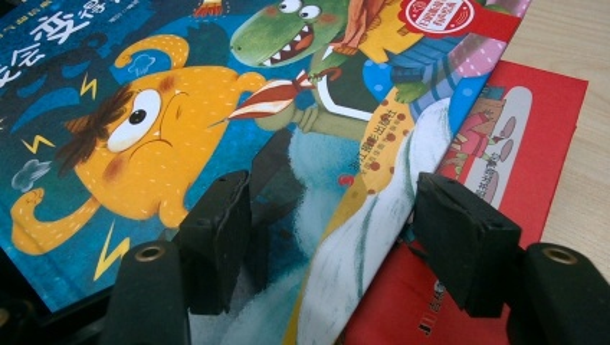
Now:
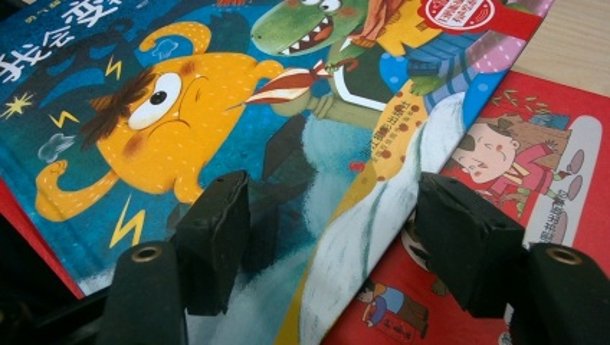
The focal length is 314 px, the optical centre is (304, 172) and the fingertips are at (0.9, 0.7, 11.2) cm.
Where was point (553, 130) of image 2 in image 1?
[489, 100]
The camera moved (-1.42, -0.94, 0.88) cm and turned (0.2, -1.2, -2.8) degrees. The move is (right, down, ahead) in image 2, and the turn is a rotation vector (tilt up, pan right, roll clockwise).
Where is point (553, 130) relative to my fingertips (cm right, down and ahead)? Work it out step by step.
Match in image 1: (489, 100)
Lens distortion: small
Corrected for the turn = (489, 100) rotated by (-0.2, 1.2, 2.8) degrees = (501, 110)
Parallax in x = 501 − 553 = -52 px
Pixels from centre = 501 − 304 = 197 px
Depth = (focal length × move right − pixels from centre × move ahead) / parallax = (314 × (-1.42) − 197 × 0.88) / (-52) = (-445.88 − 173.36) / (-52) = -619.24 / (-52) = 11.9 cm
Right of the camera = (x − centre x) × depth / focal length = (553 − 304) × 11.9 / 314 = 9.4 cm
Down from the camera = (y − centre y) × depth / focal length = (130 − 172) × 11.9 / 314 = -1.6 cm
From the fingertips = (right, down, depth) − fingertips = (9.4, -1.6, 11.9) − (0.9, 0.7, 11.2) = (8.5, -2.3, 0.7) cm
Is that point where the fingertips would close? no
